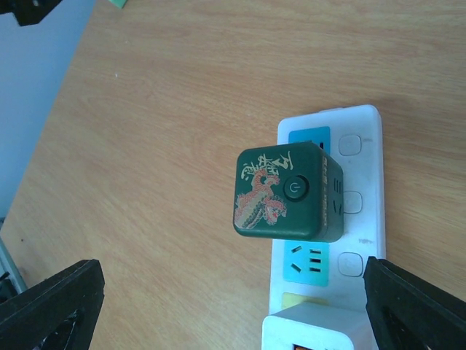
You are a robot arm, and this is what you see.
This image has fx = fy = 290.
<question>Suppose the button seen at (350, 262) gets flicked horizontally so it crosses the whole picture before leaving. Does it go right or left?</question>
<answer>Left</answer>
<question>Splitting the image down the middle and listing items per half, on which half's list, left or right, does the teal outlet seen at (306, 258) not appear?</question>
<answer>Left</answer>
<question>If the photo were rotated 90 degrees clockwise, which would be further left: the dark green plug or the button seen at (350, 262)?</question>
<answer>The button</answer>
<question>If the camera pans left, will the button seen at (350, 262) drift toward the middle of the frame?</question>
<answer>No</answer>
